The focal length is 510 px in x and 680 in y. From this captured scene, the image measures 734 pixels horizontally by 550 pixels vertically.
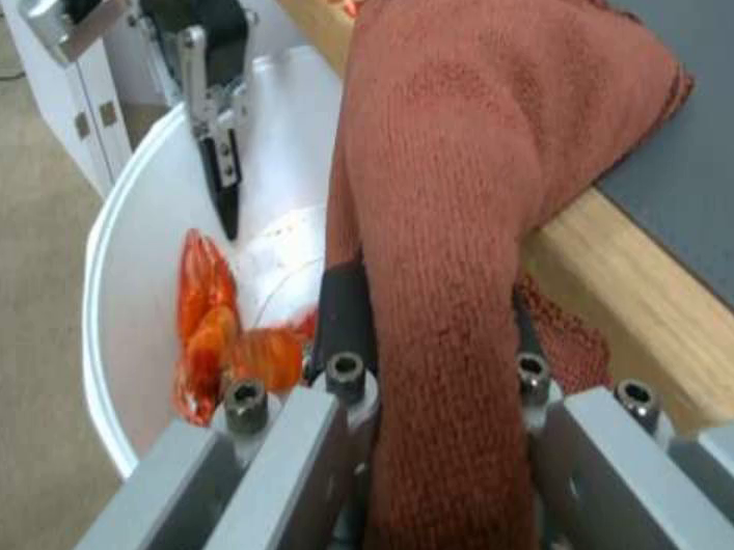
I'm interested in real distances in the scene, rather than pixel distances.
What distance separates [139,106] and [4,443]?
0.78 meters

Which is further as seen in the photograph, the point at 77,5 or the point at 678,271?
the point at 77,5

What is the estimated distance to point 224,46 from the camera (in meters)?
0.28

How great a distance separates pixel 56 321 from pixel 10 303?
120mm

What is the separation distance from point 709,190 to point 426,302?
4.77 inches

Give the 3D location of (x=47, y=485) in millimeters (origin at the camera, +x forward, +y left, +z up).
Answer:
(923, 577, -284)

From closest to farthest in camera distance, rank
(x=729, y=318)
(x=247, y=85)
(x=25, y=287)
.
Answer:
(x=729, y=318)
(x=247, y=85)
(x=25, y=287)

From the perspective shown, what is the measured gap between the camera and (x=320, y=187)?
0.39 meters

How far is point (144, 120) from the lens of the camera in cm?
141.3

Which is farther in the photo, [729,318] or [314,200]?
[314,200]

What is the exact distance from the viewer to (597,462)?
2.84 inches

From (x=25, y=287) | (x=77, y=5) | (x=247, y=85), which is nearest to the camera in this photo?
(x=77, y=5)

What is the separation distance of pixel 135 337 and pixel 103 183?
1.15 meters

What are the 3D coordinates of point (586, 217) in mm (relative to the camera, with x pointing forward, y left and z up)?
(152, -66, 13)

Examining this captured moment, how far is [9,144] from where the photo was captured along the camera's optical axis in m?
1.42

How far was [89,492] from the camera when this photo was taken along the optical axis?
36.46 inches

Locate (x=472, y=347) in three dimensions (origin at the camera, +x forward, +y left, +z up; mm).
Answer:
(87, -18, -9)

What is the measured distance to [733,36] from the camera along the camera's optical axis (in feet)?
0.68

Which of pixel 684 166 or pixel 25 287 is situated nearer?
pixel 684 166

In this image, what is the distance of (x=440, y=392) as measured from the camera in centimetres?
8.6

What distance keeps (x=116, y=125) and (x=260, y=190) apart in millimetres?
1040

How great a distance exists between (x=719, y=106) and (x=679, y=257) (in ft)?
0.23

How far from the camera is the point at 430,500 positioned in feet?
0.28
